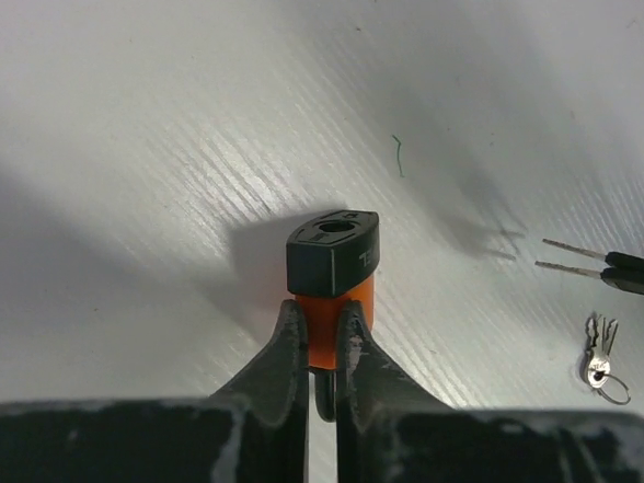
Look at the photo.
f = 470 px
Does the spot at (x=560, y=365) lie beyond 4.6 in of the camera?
yes
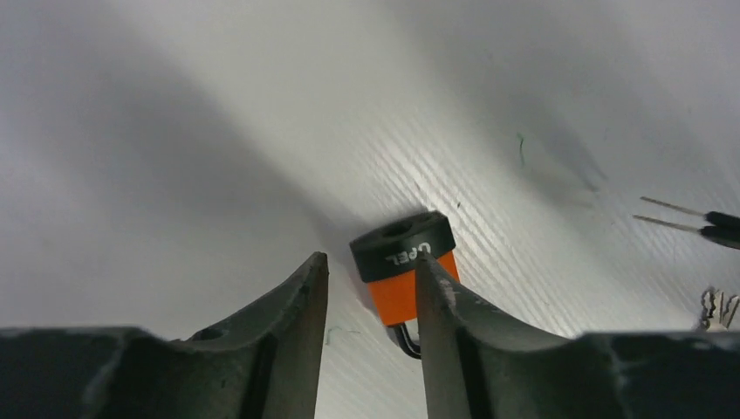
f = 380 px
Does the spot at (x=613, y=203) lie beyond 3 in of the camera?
yes
